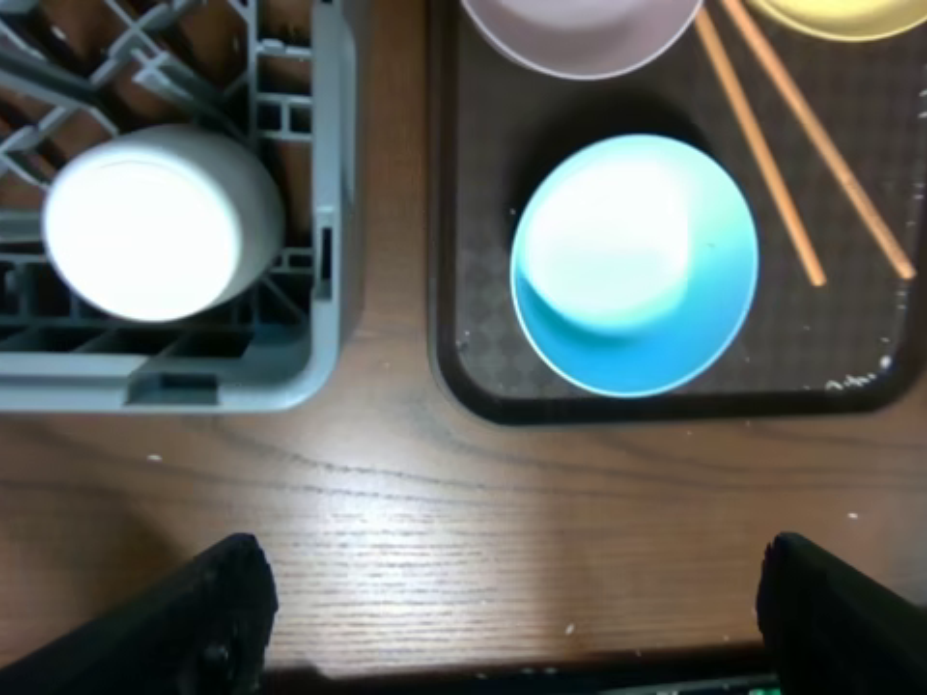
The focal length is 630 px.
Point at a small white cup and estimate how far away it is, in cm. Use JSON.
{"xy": [145, 222], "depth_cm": 19.2}
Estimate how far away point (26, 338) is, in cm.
25.5
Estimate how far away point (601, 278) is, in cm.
33.0
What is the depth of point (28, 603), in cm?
31.0
